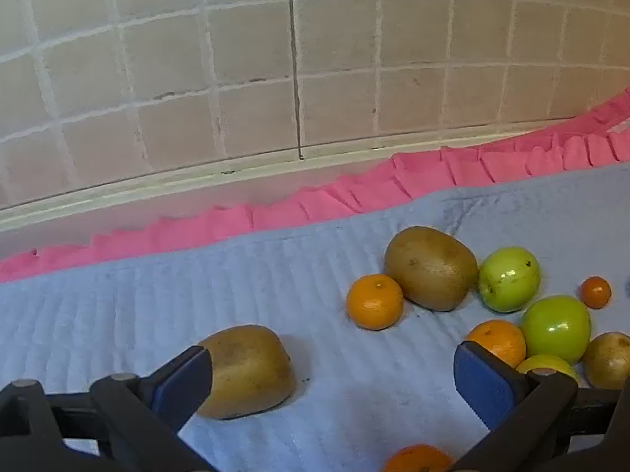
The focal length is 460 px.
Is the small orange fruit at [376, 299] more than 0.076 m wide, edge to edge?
No

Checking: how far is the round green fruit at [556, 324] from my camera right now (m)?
0.261

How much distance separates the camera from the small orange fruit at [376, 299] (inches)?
11.5

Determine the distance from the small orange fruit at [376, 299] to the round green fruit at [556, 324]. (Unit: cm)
11.8

